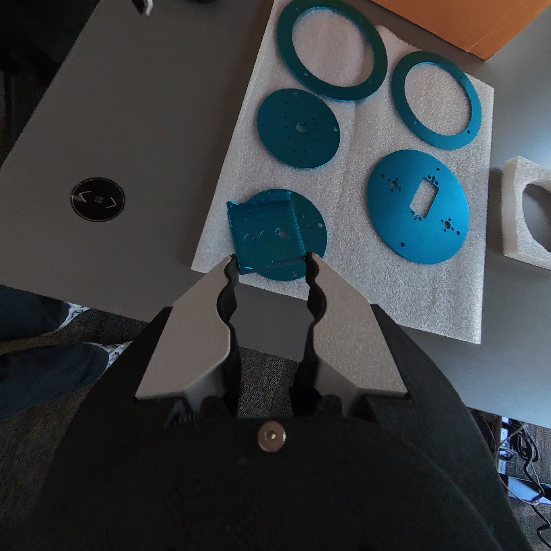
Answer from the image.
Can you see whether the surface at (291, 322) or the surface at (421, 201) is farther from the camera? surface at (421, 201)
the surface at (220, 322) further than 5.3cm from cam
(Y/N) Y
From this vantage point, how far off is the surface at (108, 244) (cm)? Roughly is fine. 17
